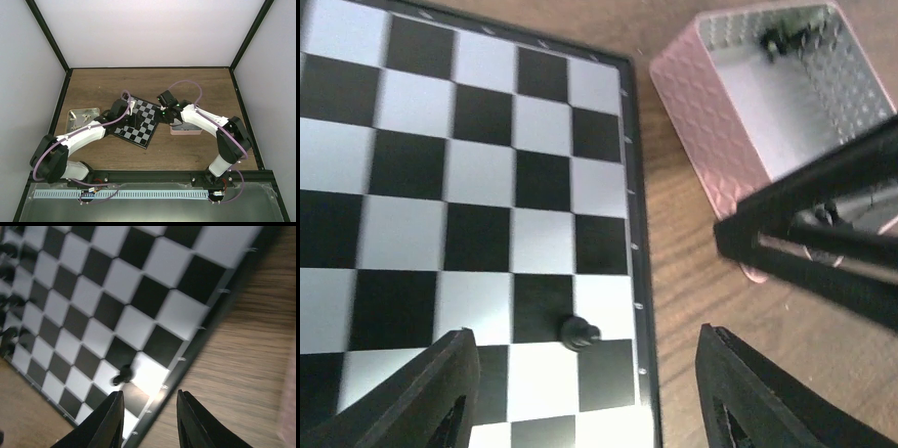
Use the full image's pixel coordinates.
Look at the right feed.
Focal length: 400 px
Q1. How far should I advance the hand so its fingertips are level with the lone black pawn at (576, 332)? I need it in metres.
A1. 0.071 metres

